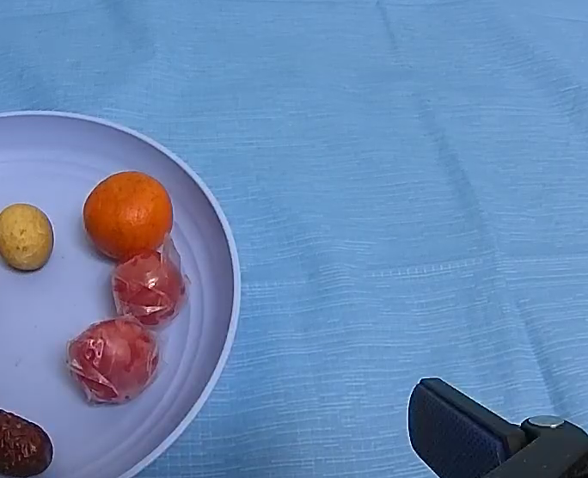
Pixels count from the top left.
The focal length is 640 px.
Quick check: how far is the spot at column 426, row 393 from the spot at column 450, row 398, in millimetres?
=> 8 millimetres
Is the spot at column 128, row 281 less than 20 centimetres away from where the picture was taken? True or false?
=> False
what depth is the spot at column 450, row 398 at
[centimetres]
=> 12.3 centimetres
